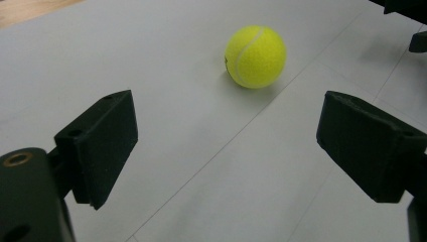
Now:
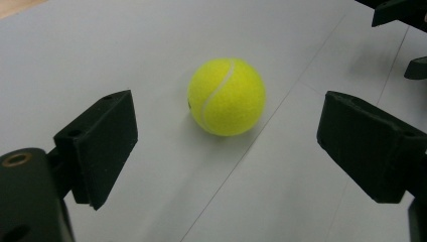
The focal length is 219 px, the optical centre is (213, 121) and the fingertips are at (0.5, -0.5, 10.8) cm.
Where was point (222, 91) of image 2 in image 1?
[253, 45]
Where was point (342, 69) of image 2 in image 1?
[355, 54]
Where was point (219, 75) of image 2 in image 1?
[251, 34]
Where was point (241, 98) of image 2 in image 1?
[267, 51]
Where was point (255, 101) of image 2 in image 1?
[278, 55]
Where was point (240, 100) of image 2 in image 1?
[266, 52]
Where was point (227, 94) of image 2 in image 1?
[256, 47]
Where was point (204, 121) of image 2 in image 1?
[237, 70]
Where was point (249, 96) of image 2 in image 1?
[273, 50]
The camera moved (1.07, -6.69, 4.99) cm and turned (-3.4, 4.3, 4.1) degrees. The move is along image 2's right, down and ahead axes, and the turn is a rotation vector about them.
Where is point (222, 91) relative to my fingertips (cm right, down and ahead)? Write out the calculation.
Same point in image 1: (253, 45)
Lens distortion: small
Corrected for the turn = (253, 45) rotated by (3.4, -4.3, -4.1) degrees = (231, 29)
Shift in y = 29 - 91 = -62 px
Pixels from centre = 29 - 121 = -92 px
Depth = (focal length * move down - pixels from centre * move ahead) / shift = (219 * (-6.69) - (-92) * 4.99) / (-62) = (-1465.11 - (-459.08)) / (-62) = -1006.03 / (-62) = 16.2 cm
Right of the camera = (x - centre x) * depth / focal length = (222 - 213) * 16.2 / 219 = 0.7 cm
Down from the camera = (y - centre y) * depth / focal length = (91 - 121) * 16.2 / 219 = -2.2 cm
From the fingertips = (right, down, depth) - fingertips = (0.7, -2.2, 16.2) - (0.5, -0.5, 10.8) = (0.2, -1.7, 5.4) cm
Between the fingers? no
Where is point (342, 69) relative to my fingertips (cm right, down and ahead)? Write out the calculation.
Same point in image 1: (355, 54)
Lens distortion: small
Corrected for the turn = (355, 54) rotated by (3.4, -4.3, -4.1) degrees = (330, 34)
Shift in y = 34 - 69 = -35 px
Pixels from centre = 34 - 121 = -87 px
Depth = (focal length * move down - pixels from centre * move ahead) / shift = (219 * (-6.69) - (-87) * 4.99) / (-35) = (-1465.11 - (-434.13)) / (-35) = -1030.98 / (-35) = 29.5 cm
Right of the camera ~ 17.6 cm
Down from the camera ~ -7.1 cm
From the fingertips = (right, down, depth) - fingertips = (17.6, -7.1, 29.5) - (0.5, -0.5, 10.8) = (17.1, -6.6, 18.7) cm
Between the fingers? no
